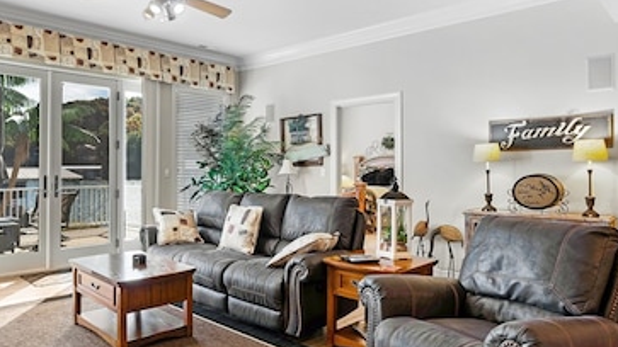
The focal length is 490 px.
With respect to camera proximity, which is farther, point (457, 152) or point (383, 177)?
point (383, 177)

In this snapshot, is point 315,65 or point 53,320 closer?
point 53,320

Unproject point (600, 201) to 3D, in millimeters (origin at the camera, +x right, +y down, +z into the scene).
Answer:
(2352, 228, 4405)

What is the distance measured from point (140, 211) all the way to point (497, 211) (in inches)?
152

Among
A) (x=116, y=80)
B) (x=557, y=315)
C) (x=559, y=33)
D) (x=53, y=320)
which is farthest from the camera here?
(x=116, y=80)

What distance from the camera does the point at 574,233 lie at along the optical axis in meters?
2.45

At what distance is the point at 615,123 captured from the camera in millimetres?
4313

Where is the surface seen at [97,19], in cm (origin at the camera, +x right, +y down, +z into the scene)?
(-222, -161, 485)

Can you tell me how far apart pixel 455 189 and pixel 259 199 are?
197cm

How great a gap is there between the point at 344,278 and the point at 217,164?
3.47 metres

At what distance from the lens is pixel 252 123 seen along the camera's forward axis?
6642 millimetres

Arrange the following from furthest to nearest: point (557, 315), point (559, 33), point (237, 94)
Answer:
1. point (237, 94)
2. point (559, 33)
3. point (557, 315)

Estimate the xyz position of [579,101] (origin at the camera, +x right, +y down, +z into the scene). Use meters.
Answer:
(2.22, -0.61, 4.44)

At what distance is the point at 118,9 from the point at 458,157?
364 centimetres

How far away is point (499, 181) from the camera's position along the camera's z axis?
481 cm

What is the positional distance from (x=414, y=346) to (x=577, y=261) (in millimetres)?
825

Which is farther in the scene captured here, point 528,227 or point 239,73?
point 239,73

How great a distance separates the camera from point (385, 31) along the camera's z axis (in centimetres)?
543

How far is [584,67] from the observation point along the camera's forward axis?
4.41 m

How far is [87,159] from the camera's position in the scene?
17.4 ft

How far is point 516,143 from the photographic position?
4.66 m

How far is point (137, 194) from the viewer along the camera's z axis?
18.9ft

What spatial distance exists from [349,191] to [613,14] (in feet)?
11.9
